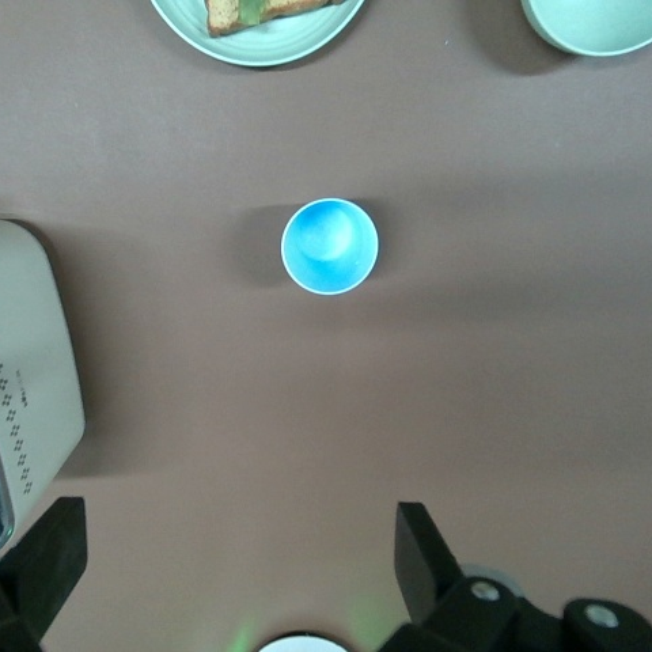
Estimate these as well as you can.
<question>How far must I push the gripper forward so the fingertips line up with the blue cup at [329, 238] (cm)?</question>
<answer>33.1 cm or so.</answer>
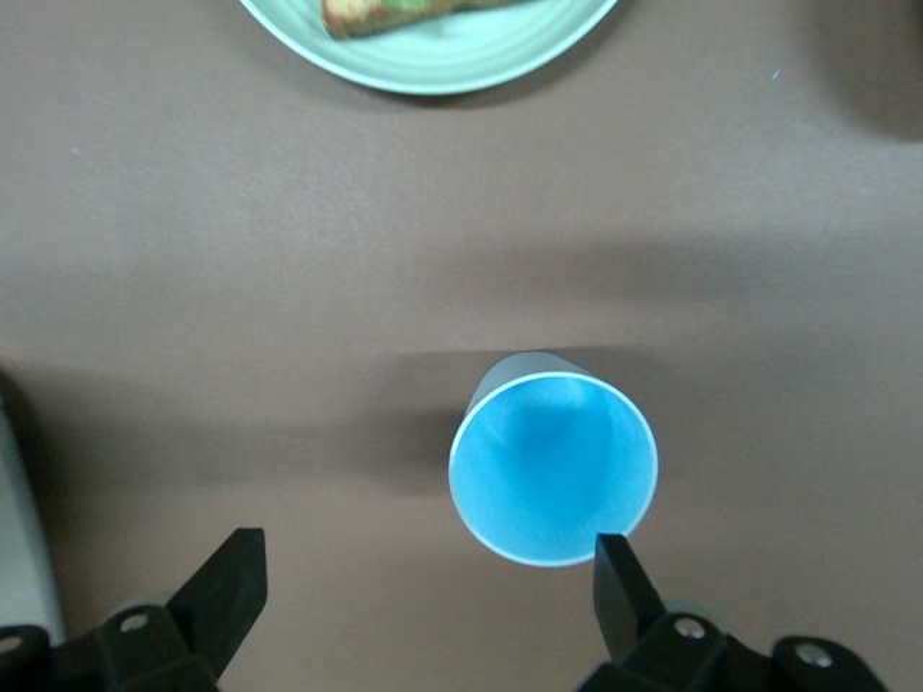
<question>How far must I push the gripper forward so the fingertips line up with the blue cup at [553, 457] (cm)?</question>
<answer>11.8 cm or so.</answer>
